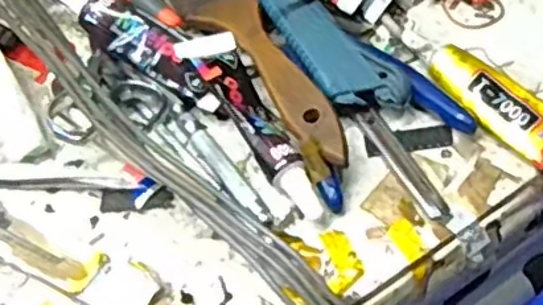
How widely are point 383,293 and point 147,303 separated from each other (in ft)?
0.304

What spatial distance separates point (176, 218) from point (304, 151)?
0.062 meters

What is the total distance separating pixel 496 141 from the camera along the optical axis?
0.338 metres

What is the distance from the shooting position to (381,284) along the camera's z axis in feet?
1.006

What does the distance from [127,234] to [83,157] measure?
0.050 metres

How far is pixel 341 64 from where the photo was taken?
1.152ft

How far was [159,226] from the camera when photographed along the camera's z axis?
0.336 meters

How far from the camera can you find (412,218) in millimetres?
320

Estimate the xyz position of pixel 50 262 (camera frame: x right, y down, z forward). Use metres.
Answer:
(-0.087, 0.043, 0.327)

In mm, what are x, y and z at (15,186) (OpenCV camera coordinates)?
(-110, 14, 354)

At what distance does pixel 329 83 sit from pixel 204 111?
0.195ft

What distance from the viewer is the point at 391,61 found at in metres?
0.352

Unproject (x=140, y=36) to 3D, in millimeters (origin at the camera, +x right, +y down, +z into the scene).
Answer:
(-62, -57, 379)

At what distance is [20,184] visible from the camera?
35.5 cm

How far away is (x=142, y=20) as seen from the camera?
38.0cm

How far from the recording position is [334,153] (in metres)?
0.318
